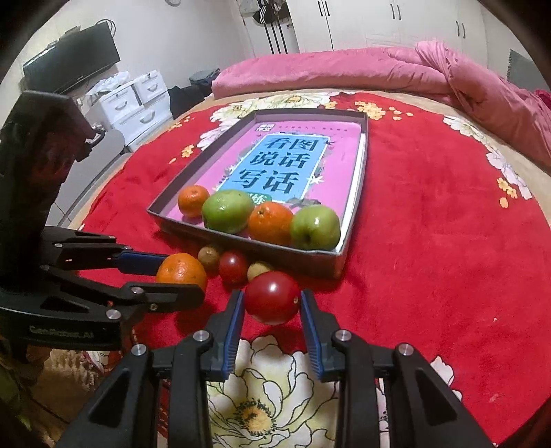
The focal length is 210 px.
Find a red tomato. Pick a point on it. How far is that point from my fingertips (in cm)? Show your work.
Where the fingertips would meet: at (275, 299), depth ≈ 12.9 cm
Red tomato: at (272, 294), depth ≈ 10.8 cm
Ahead = object depth − fingertip depth = 10.8 − 12.9 = -2.1 cm
Right of the fingertips ≈ -0.2 cm
Down from the fingertips ≈ -0.9 cm
Total distance = √(ahead² + right² + down²) = √((-2.1)² + (-0.2)² + (-0.9)²) = 2.3 cm
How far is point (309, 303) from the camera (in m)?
0.104
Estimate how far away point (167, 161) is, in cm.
37.4
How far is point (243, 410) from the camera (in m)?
0.112
